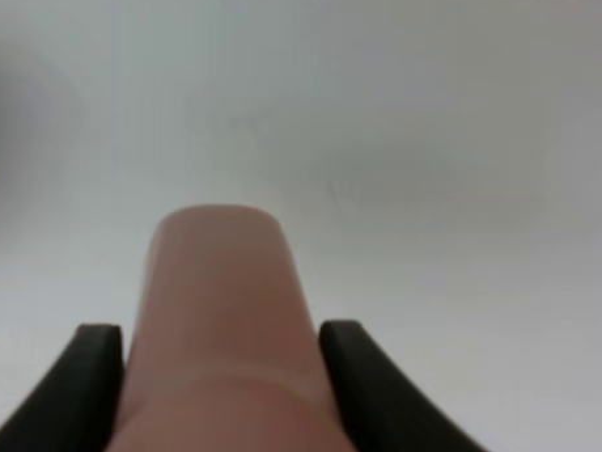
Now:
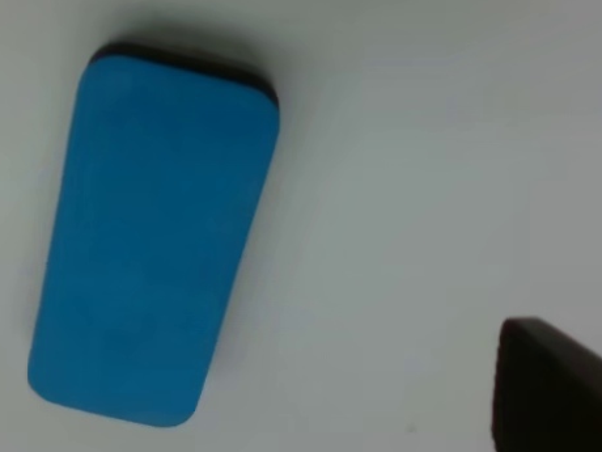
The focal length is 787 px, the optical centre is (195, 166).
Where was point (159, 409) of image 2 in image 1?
out of view
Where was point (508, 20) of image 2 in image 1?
out of view
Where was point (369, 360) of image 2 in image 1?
out of view
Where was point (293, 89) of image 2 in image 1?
out of view
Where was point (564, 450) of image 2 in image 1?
on the gripper
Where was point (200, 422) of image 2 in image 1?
out of view
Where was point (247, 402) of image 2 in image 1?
out of view
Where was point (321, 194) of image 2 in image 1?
out of view
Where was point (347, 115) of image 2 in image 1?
out of view
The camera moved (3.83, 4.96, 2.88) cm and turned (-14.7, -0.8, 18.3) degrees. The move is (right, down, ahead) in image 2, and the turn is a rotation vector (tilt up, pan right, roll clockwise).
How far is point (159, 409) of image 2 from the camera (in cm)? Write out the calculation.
In image 1: out of view, so can't triangulate
Depth ≈ 24.4 cm
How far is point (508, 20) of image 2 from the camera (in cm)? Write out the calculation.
In image 1: out of view, so can't triangulate
Depth ≈ 21.7 cm
